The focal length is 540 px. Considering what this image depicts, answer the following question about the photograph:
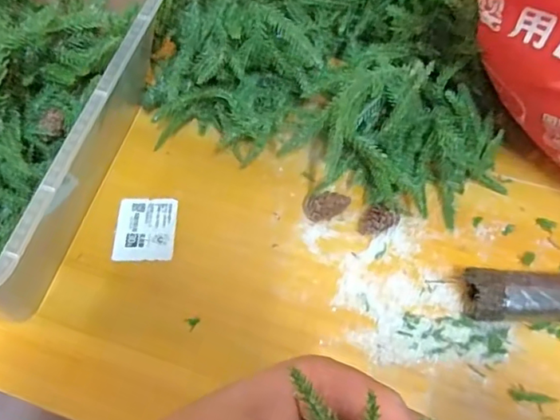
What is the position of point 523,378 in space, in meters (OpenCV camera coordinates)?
(0.169, 0.117, 0.392)

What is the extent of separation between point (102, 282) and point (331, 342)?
0.602 feet

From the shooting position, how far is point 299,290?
42.2 centimetres

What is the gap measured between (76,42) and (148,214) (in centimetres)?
14.8

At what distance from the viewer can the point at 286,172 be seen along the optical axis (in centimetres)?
47.9

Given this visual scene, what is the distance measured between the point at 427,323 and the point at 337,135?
0.154m

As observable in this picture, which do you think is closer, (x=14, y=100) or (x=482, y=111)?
(x=14, y=100)

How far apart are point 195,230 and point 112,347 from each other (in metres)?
0.112

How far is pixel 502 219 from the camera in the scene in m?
0.462

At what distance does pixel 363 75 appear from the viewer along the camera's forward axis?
431 mm

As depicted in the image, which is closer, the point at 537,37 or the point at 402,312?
the point at 537,37

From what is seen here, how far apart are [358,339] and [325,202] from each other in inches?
4.32

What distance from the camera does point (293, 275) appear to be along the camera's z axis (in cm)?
42.8

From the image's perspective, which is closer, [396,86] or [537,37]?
[537,37]

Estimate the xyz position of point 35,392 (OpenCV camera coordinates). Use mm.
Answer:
(-176, 131, 383)

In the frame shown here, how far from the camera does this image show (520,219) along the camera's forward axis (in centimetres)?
46.3

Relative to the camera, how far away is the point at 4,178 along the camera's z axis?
35.8cm

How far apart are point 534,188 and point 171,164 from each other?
0.316 metres

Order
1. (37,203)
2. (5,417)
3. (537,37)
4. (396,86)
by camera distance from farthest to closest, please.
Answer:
(5,417) → (396,86) → (537,37) → (37,203)

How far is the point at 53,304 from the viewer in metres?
0.414

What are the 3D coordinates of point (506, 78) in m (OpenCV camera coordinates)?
(0.161, -0.094, 0.399)

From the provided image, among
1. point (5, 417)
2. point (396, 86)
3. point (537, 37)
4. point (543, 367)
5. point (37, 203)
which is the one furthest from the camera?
point (5, 417)

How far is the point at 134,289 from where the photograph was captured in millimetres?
424
